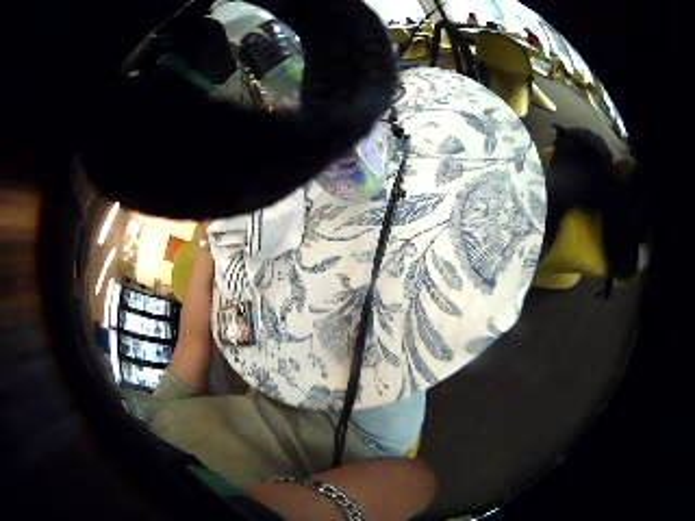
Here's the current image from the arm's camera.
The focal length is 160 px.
3D dist point (472, 155) to point (476, 174):
3.2 centimetres
depth of point (448, 192):
15.2 centimetres
point (274, 250) z distance from camera:
21.4 centimetres
3D dist point (394, 116) to point (470, 172):
17.0 centimetres
point (394, 116)/point (359, 389) closer to camera:
point (359, 389)
estimated depth of point (470, 172):
14.5 centimetres
